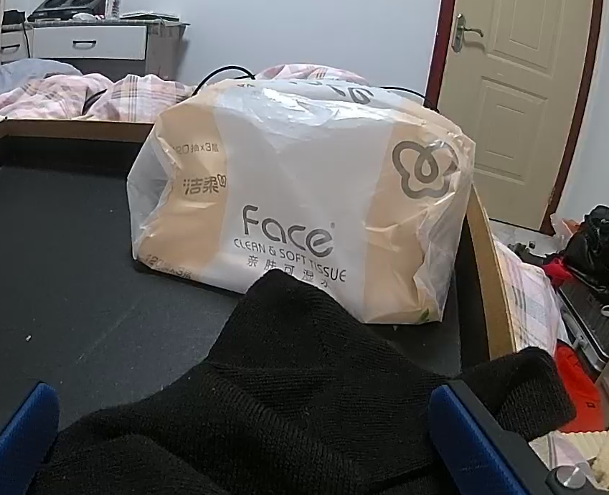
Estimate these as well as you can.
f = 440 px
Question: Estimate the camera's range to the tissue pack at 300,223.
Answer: 0.159 m

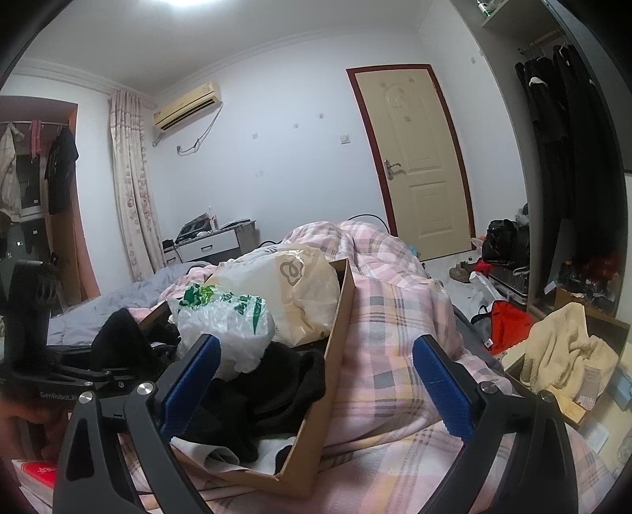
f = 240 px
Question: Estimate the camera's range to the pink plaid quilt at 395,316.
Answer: 0.191 m

